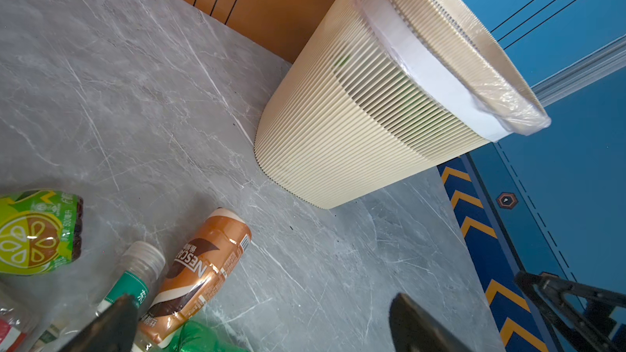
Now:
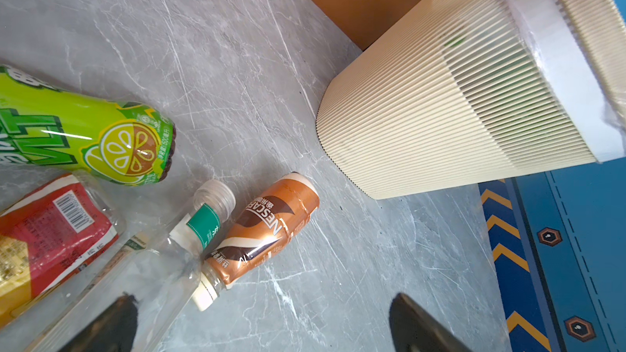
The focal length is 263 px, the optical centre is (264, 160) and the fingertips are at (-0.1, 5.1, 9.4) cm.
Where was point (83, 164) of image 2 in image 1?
out of view
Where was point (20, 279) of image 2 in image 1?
out of view
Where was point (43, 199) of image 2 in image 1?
out of view
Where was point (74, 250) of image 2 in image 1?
out of view
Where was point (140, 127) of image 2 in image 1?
[35, 217]
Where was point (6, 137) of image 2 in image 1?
out of view
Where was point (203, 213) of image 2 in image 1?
[124, 281]
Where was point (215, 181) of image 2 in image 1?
[140, 242]
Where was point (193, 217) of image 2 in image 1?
[113, 289]
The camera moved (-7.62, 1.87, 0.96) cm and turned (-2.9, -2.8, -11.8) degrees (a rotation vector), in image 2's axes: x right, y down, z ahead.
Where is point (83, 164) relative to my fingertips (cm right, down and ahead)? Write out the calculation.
Match in image 1: out of view, so can't triangulate
Depth by eye ~ 19.7 cm
Right of the camera = (x - centre x) * depth / focal length = (83 - 264) * 19.7 / 263 = -13.6 cm
Down from the camera = (y - centre y) * depth / focal length = (164 - 160) * 19.7 / 263 = 0.3 cm
Offset = (right, down, depth) - fingertips = (-13.6, 0.3, 19.7) - (-0.1, 5.1, 9.4) = (-13.5, -4.8, 10.3) cm
Is that point where the fingertips would close? no
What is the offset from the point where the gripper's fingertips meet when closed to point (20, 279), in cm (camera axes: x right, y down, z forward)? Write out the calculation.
Match in image 1: out of view, so can't triangulate
Depth by eye ~ 15.3 cm
Right of the camera ~ -14.2 cm
Down from the camera ~ 6.5 cm
Offset = (right, down, depth) - fingertips = (-14.2, 6.5, 15.3) - (-0.1, 5.1, 9.4) = (-14.1, 1.4, 5.9) cm
Is that point where the fingertips would close? no
